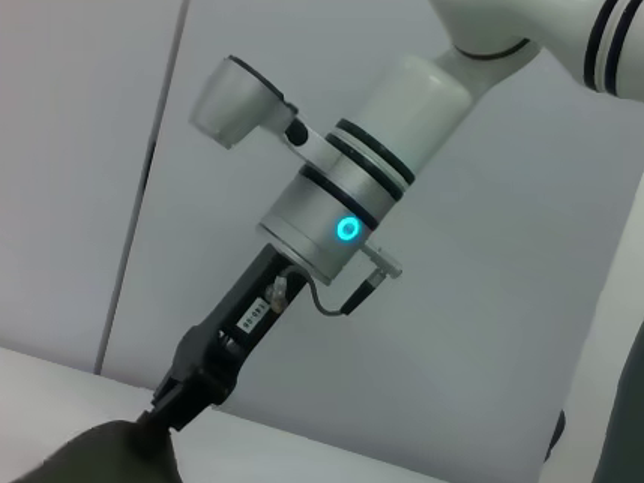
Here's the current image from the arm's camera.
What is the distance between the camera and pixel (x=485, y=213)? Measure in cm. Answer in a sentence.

Seen from the camera, pixel (x=485, y=213) lies at a depth of 75.9 centimeters.

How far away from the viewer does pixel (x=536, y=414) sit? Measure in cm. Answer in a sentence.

The distance from the camera to pixel (x=536, y=414) comes out to 78.2 centimeters.

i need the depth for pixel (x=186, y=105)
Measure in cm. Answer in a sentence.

By my estimate, pixel (x=186, y=105) is 75.6 centimeters from the camera.

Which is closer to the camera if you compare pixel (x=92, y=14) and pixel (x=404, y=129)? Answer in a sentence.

In the comparison between pixel (x=92, y=14) and pixel (x=404, y=129), the closer to the camera is pixel (x=404, y=129).

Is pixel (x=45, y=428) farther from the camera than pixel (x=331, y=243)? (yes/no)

Yes.

